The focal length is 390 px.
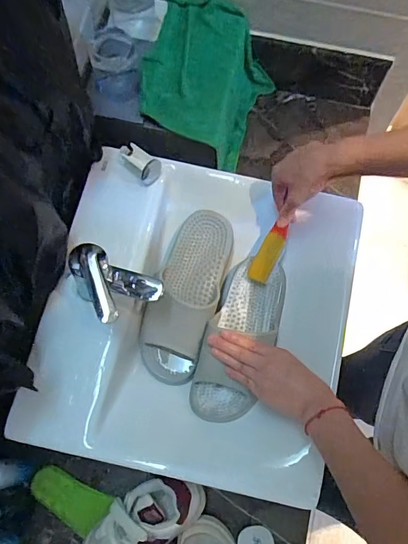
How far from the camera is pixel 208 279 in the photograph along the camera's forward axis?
1.980 ft

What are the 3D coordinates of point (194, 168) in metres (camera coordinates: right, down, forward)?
(-0.014, -0.150, 0.638)

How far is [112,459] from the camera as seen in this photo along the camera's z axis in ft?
1.58

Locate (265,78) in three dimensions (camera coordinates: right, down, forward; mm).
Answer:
(117, -353, 811)

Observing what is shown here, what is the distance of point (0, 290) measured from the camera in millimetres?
425

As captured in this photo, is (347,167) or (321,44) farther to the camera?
(321,44)

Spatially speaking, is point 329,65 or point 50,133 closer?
point 50,133

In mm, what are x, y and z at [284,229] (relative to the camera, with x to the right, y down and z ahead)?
(117, -56, 588)

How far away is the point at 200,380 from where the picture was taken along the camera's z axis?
0.56 metres

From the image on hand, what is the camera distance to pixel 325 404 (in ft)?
1.50

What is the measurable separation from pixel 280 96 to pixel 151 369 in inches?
23.15

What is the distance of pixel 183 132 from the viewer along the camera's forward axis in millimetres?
653

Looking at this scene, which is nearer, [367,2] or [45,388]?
[45,388]

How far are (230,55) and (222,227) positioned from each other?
0.941 feet

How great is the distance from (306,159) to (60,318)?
0.38m

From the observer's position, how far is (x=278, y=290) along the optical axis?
599 mm

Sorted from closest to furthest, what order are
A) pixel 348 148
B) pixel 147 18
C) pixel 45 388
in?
1. pixel 348 148
2. pixel 45 388
3. pixel 147 18

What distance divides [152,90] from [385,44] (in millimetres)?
399

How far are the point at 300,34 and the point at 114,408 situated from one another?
2.239 ft

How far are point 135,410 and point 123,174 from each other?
34.9cm

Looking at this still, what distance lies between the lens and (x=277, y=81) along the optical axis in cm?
81.6

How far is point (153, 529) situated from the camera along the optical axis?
0.47 m

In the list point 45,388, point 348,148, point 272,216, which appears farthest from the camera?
point 272,216
